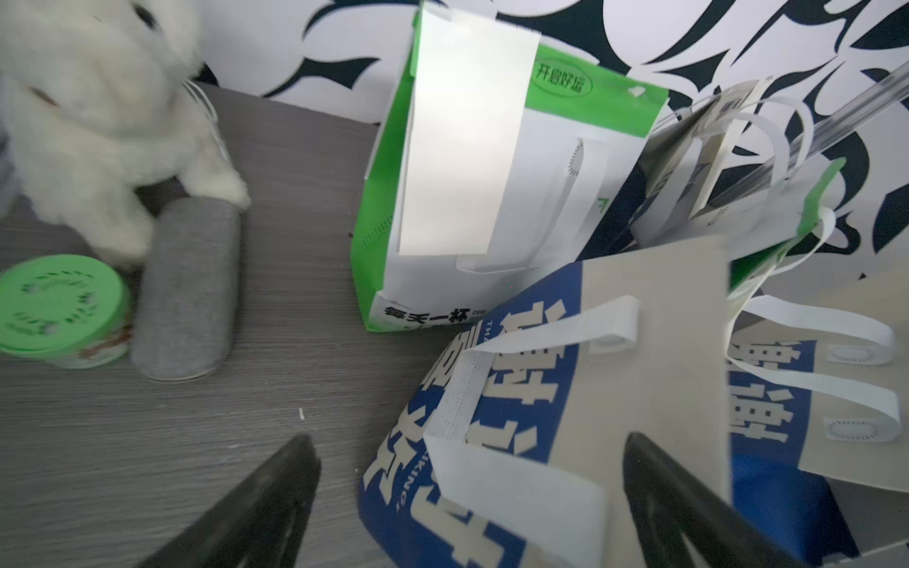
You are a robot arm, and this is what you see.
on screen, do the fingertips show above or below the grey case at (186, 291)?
below
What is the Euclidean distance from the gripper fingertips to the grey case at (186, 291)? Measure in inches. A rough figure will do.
11
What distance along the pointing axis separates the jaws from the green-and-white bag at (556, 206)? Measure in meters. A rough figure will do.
0.17
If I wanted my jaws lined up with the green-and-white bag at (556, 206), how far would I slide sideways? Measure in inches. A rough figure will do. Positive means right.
3
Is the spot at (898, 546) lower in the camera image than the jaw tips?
yes
